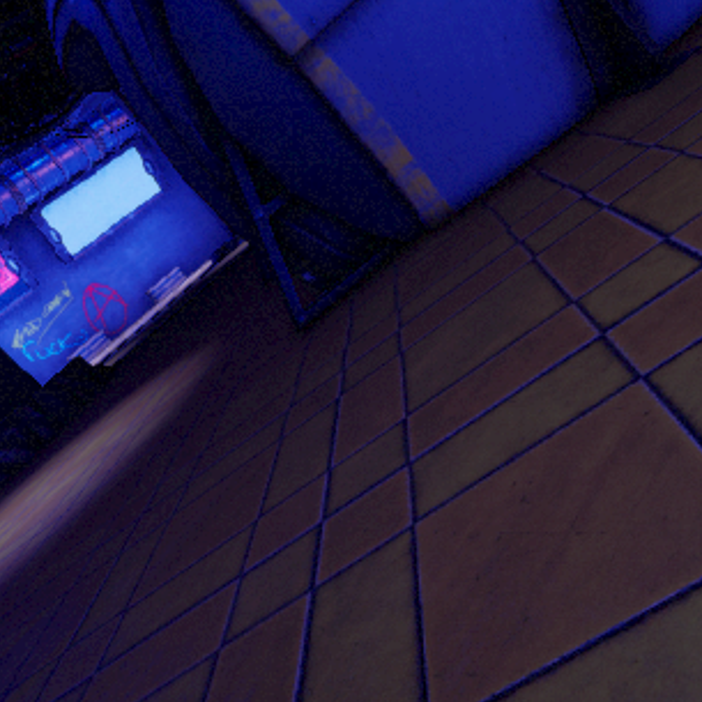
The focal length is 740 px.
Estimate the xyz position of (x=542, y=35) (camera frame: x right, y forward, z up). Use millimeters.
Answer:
(1438, 5586, 2331)

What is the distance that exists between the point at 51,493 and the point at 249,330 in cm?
305

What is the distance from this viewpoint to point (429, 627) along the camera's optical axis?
76.8 inches

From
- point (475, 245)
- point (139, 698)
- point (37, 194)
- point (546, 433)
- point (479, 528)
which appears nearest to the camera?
point (479, 528)

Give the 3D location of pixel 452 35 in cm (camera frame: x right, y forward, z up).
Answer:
(75, 550, 228)

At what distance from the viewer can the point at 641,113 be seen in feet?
16.0

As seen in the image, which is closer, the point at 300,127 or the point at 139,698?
the point at 139,698

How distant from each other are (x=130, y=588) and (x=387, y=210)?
12.4 ft

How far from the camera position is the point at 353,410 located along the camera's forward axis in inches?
152

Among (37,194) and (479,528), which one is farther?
(37,194)

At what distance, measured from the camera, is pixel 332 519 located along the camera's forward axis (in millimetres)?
2940

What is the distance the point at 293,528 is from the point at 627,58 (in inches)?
178

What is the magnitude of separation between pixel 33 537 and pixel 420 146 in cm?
519

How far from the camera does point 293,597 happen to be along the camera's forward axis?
2618mm

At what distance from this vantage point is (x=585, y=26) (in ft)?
18.3

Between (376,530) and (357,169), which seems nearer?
(376,530)

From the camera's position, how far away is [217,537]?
3681 mm

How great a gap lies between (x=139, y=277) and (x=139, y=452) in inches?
1410

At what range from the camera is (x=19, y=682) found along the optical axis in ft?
12.8

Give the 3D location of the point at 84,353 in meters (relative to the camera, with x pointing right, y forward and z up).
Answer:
(-13.33, 37.71, -0.25)

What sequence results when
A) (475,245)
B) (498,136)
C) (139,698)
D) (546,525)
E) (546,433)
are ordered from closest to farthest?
(546,525), (546,433), (139,698), (475,245), (498,136)

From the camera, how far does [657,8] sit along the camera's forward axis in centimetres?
583

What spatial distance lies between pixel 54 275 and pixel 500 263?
126 feet
